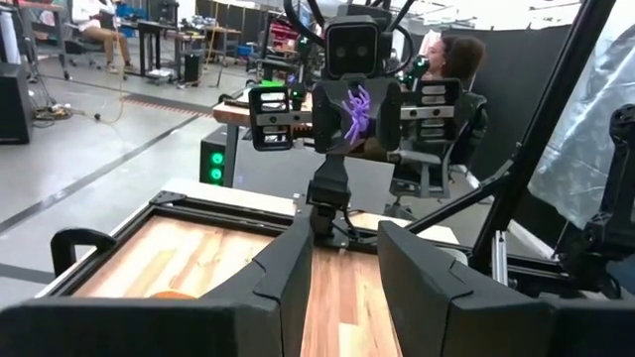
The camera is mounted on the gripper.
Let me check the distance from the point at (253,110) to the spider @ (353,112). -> Around 10 centimeters.
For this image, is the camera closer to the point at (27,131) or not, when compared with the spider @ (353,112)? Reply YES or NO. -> NO.
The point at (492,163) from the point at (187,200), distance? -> Around 323 centimeters.
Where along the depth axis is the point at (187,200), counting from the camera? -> Around 74 centimeters.
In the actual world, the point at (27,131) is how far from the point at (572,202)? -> Around 437 centimeters.
